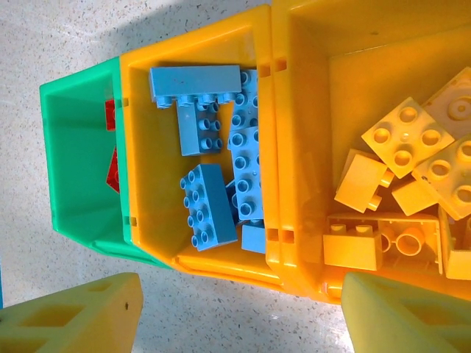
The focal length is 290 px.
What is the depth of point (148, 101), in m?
0.22
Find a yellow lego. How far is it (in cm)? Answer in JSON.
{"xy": [408, 136], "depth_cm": 15.1}
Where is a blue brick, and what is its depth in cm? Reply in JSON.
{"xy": [210, 218], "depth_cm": 21.6}
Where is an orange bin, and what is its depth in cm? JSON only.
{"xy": [350, 58], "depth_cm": 19.9}
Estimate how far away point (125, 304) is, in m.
0.08
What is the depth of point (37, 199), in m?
0.46
